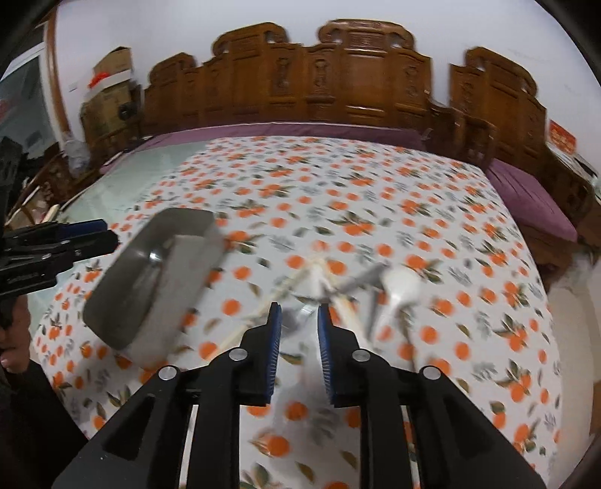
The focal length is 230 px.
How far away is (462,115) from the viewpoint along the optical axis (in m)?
0.483

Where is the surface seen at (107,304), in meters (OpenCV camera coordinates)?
(-0.257, 0.068, 0.226)

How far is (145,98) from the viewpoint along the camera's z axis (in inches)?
51.31

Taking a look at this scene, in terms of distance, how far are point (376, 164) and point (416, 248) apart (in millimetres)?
263

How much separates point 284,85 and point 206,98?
56.8 centimetres

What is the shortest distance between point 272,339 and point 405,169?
49.6 centimetres

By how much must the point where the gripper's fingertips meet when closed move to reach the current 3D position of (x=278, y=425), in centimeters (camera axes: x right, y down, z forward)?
(-1.9, 11.2, 3.1)

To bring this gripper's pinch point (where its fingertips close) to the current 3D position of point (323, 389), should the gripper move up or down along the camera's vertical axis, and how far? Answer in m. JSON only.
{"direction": "down", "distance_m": 0.085}

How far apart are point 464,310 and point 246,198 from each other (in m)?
0.382

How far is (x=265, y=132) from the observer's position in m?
1.031

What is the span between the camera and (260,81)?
107.7 cm

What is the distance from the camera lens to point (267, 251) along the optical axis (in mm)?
305

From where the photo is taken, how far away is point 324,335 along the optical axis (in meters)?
0.099

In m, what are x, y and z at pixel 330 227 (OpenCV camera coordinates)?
(0.045, -0.038, 0.329)

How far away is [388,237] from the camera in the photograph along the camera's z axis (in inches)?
12.18

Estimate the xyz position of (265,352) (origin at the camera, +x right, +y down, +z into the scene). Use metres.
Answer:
(-0.013, 0.038, 0.082)

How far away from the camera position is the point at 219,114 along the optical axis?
1.253 m

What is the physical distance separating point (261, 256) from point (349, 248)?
0.115 m

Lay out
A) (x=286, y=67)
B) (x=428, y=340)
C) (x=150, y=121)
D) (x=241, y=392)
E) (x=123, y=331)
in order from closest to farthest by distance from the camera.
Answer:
(x=241, y=392), (x=428, y=340), (x=123, y=331), (x=286, y=67), (x=150, y=121)

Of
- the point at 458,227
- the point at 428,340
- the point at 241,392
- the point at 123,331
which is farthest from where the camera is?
the point at 458,227

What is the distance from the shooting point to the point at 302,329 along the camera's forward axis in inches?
8.91

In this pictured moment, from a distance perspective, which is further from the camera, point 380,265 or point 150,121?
point 150,121

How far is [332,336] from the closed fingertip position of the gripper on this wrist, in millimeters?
36

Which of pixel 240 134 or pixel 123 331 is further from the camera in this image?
pixel 240 134

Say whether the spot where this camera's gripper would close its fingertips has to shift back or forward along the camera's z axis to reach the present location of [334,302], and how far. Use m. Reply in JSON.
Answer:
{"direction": "forward", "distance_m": 0.110}

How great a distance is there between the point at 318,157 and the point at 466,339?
18.43 inches
